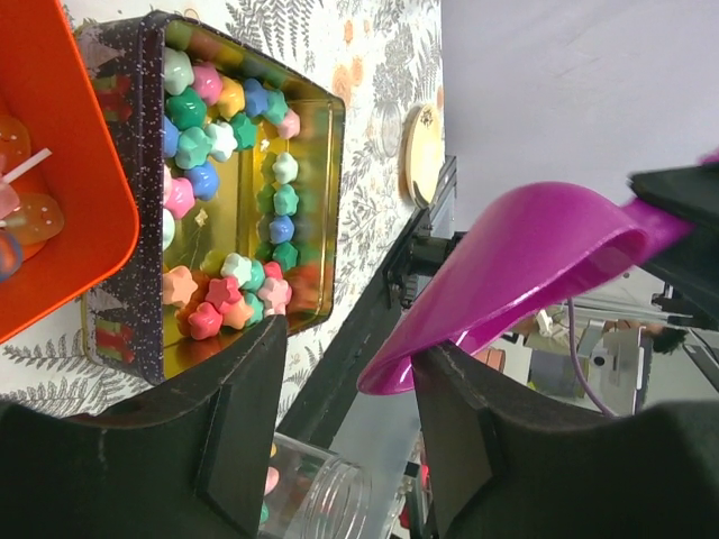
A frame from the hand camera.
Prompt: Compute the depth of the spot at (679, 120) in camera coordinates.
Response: 67.7 centimetres

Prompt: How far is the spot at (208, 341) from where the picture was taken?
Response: 28.2 centimetres

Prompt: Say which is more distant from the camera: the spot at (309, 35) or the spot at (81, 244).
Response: The spot at (309, 35)

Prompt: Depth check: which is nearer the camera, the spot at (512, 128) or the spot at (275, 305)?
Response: The spot at (275, 305)

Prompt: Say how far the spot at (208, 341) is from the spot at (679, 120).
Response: 77.3 centimetres

